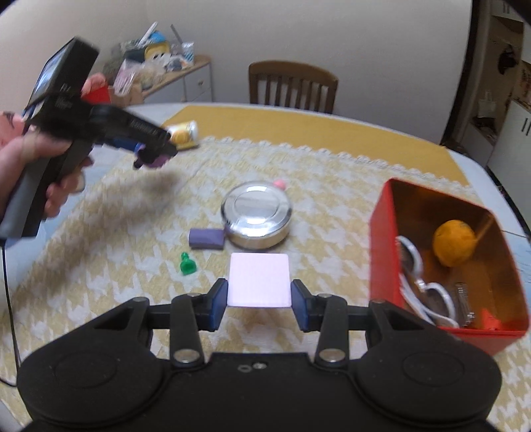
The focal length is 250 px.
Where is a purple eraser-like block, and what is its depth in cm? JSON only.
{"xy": [207, 238], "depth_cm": 25.7}
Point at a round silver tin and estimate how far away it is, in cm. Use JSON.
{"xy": [256, 215], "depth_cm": 25.1}
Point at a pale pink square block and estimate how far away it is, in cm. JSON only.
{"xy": [260, 279], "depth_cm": 14.6}
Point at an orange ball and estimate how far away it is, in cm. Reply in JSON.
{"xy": [453, 242], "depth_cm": 20.6}
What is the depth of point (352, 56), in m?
0.897
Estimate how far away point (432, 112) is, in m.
0.966
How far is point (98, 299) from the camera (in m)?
0.212
